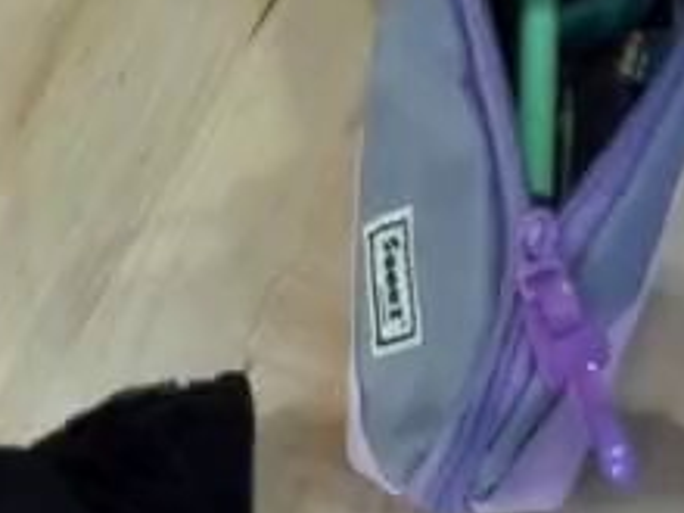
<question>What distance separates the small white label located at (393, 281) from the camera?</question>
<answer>Looks like 32.3 cm.</answer>
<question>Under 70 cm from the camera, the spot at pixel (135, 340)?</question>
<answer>Yes.</answer>
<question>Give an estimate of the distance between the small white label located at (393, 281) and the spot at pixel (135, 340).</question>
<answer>About 10.1 cm, straight-line.</answer>
